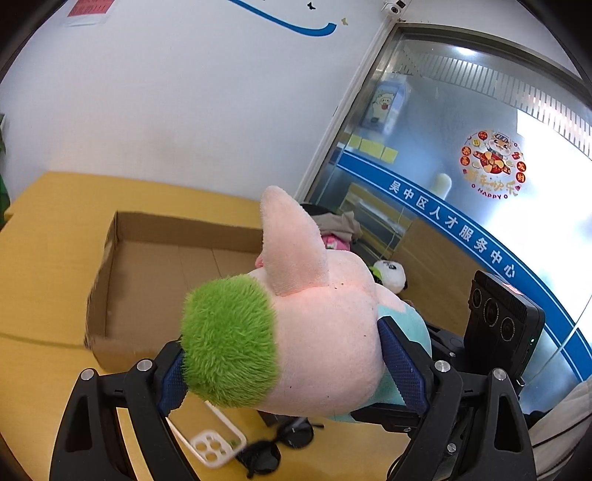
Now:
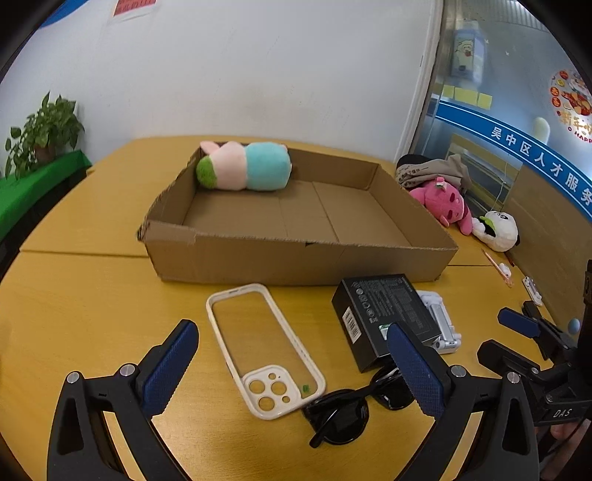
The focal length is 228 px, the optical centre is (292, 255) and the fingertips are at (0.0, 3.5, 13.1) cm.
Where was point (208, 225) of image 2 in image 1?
[132, 319]
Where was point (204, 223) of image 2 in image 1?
[126, 312]
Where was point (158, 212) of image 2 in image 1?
[93, 315]
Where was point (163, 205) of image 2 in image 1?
[94, 305]
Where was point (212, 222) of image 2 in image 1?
[133, 312]
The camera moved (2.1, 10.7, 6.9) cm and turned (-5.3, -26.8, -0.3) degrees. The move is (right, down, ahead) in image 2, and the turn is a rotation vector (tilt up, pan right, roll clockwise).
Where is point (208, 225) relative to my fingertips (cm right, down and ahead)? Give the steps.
Match in image 1: (132, 319)
Lens distortion: too large to triangulate
Depth: about 33.8 cm
Right of the camera: about -13.1 cm
Down from the camera: about -4.6 cm
From the fingertips = (right, down, depth) - fingertips = (-13.1, -4.6, 33.8) - (0.0, 3.5, 13.1) = (-13.1, -8.1, 20.7) cm
Between the fingers? no
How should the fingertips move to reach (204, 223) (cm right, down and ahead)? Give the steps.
Match in image 1: (126, 312)
Lens distortion: too large to triangulate
Depth: about 33.8 cm
Right of the camera: about -14.0 cm
Down from the camera: about -5.0 cm
From the fingertips = (right, down, depth) - fingertips = (-14.0, -5.0, 33.8) - (0.0, 3.5, 13.1) = (-14.0, -8.5, 20.7) cm
Between the fingers? no
